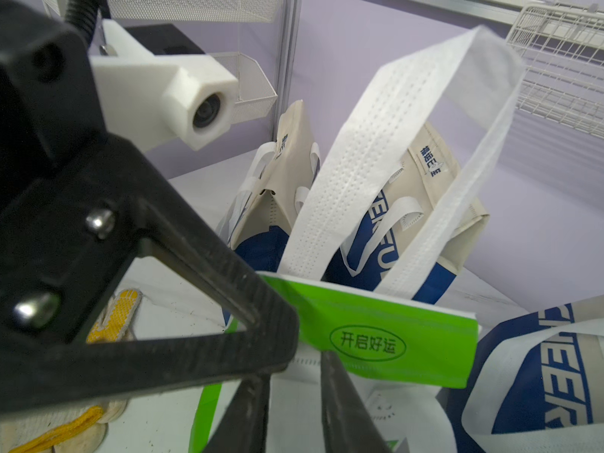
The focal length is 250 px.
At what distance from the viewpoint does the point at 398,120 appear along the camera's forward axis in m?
0.09

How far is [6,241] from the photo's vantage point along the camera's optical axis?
0.05 meters

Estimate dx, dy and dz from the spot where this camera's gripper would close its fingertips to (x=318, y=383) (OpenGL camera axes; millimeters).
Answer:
(9, -9, -6)

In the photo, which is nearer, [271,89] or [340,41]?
[271,89]

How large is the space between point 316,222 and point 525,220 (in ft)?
1.75

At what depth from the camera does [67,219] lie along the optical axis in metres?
0.06

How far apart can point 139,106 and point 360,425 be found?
126 mm

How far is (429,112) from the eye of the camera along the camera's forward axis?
0.09m

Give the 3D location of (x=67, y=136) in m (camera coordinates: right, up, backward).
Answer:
(-0.057, 0.020, -0.059)

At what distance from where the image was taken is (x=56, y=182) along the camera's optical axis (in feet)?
0.19

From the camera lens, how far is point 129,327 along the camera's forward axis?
1.143 feet

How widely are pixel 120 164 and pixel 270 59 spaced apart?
2.329 feet

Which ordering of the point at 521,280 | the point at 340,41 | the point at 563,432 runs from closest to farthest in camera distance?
the point at 563,432
the point at 521,280
the point at 340,41

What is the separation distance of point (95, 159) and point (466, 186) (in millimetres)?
122

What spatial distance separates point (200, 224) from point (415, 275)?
8.6cm

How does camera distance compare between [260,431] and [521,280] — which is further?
[521,280]

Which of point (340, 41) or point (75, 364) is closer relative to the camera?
point (75, 364)

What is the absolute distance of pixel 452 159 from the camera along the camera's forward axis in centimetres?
26.5

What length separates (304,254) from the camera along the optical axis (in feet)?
0.37

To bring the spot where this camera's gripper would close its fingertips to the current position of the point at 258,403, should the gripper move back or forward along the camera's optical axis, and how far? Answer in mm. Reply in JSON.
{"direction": "back", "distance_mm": 26}

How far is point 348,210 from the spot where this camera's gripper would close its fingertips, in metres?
0.06

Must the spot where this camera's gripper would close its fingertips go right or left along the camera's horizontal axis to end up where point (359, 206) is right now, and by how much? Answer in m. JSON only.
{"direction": "right", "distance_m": 0.026}

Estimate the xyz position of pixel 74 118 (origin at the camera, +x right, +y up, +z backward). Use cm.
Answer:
(-5.6, 2.5, -5.9)

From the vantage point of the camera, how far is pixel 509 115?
0.09 meters

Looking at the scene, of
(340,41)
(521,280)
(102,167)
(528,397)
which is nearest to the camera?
(102,167)

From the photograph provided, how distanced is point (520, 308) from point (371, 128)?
0.59 meters

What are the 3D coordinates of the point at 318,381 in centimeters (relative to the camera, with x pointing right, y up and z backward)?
(0.6, -5.7, -10.2)
